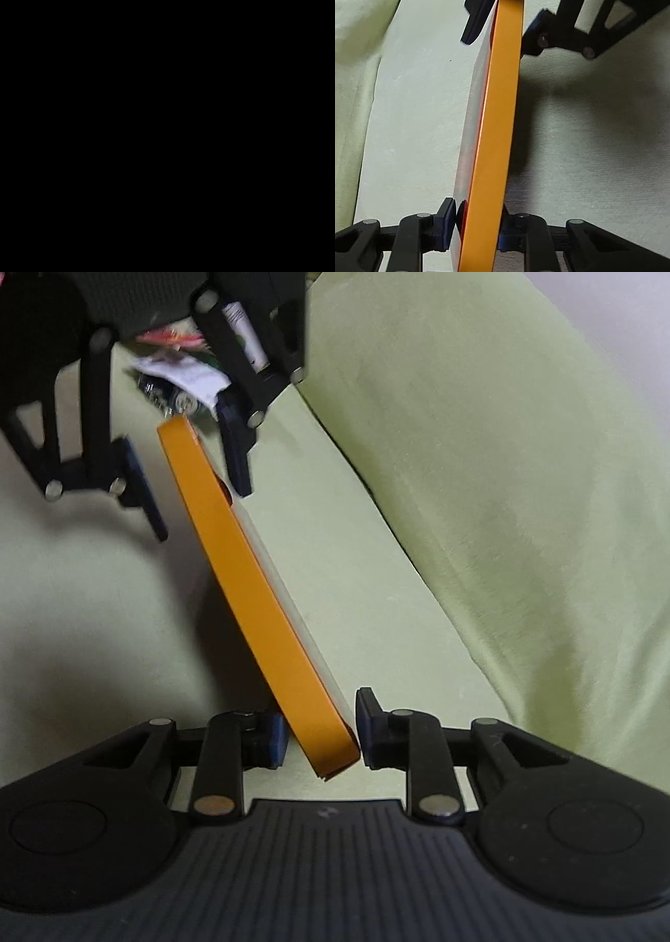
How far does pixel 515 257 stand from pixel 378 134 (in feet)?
1.02

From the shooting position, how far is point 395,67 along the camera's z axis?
1.336 ft

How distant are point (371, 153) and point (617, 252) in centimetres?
39.9

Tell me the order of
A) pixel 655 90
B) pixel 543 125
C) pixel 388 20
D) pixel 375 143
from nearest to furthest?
1. pixel 655 90
2. pixel 543 125
3. pixel 375 143
4. pixel 388 20

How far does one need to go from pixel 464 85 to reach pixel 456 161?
0.08m

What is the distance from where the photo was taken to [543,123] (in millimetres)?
180

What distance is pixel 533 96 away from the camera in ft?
0.63

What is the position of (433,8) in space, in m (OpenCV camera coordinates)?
(-0.116, -0.229, 0.385)

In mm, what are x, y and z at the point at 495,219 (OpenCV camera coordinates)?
(-2, 33, 93)

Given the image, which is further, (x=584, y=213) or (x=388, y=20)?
(x=388, y=20)

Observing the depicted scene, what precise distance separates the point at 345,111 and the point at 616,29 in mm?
464

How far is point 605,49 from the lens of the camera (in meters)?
0.11

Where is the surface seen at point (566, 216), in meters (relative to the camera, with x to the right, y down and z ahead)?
(0.042, 0.051, 0.149)

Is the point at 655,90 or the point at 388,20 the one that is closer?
the point at 655,90

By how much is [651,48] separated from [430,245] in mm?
178

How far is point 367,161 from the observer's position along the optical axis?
0.38 meters

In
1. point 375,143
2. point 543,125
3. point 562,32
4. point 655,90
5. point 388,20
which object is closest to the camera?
point 562,32

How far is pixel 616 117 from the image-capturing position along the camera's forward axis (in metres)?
0.15

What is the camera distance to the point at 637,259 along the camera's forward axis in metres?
0.06

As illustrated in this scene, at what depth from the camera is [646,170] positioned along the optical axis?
0.13m

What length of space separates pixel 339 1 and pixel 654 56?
24.36 inches

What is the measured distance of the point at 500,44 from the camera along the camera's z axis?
110 millimetres
